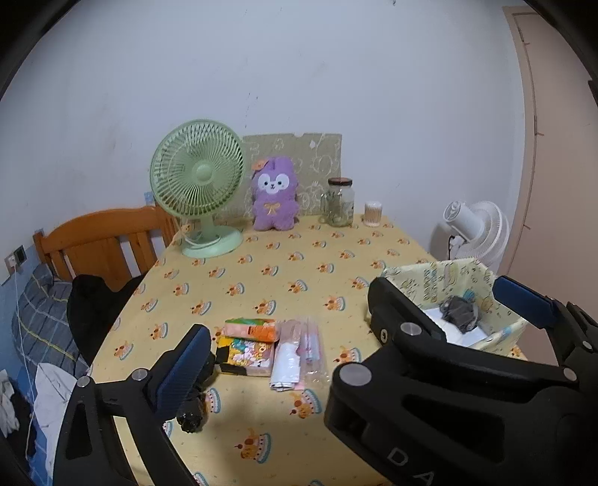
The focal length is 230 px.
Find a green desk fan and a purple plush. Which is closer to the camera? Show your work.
Green desk fan: pixel (196, 169), depth ≈ 39.6 cm
Purple plush: pixel (275, 182), depth ≈ 63.2 cm
Comparison: 39.6 < 63.2
Closer: green desk fan
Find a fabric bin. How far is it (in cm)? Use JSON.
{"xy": [426, 284], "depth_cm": 30.7}
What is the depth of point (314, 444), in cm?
18.4
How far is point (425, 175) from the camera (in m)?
0.75
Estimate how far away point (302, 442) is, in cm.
18.7
